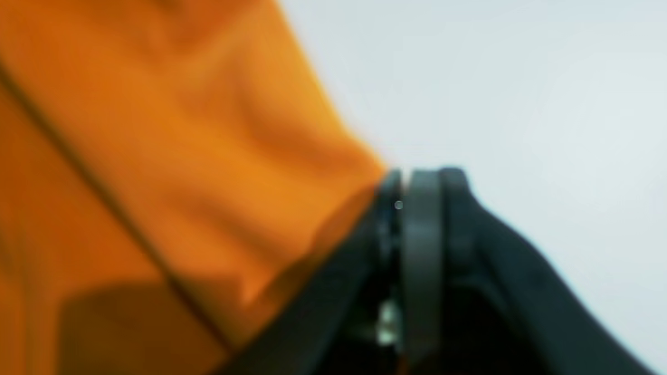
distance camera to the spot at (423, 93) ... 14.6 cm
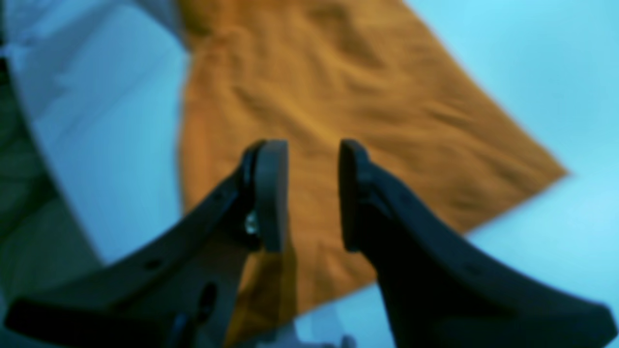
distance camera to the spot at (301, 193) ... 19.4 cm
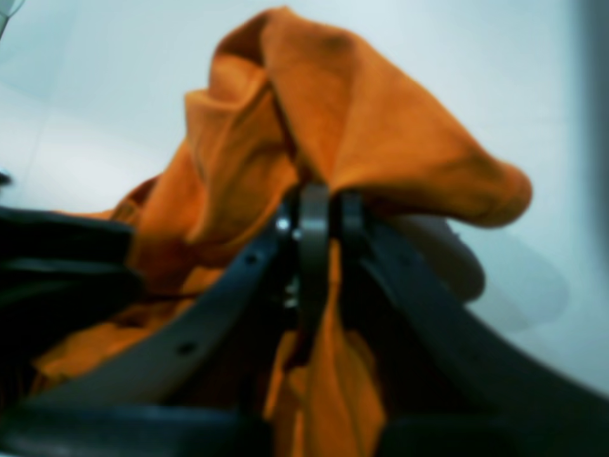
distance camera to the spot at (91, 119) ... 30.2 cm
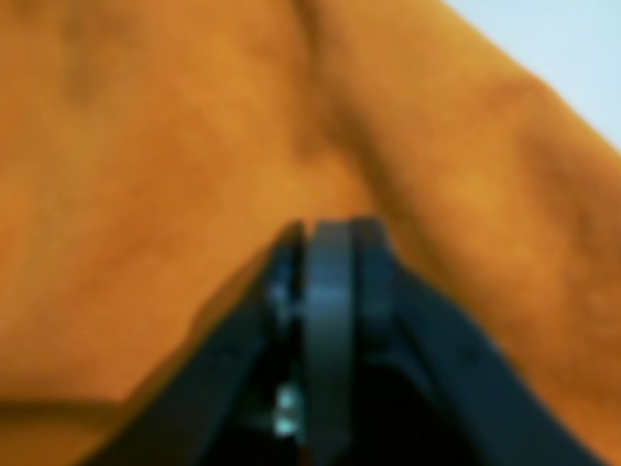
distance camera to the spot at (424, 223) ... 12.1 cm
